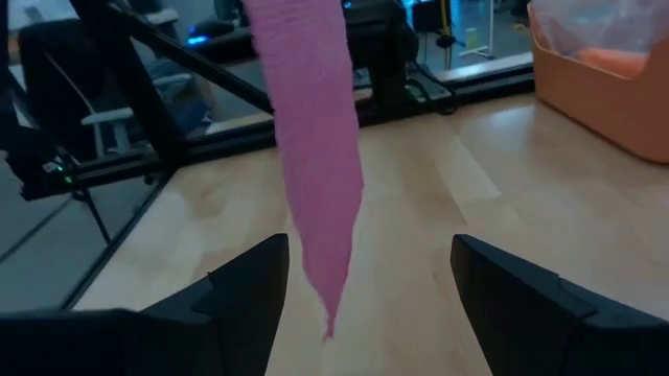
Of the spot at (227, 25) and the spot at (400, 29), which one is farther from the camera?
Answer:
spot at (227, 25)
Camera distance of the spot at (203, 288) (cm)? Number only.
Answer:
7
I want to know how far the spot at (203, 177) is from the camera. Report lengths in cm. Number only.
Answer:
51
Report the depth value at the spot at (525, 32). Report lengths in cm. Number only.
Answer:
353
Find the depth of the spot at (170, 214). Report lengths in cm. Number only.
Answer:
44
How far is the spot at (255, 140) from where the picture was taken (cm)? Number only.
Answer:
54
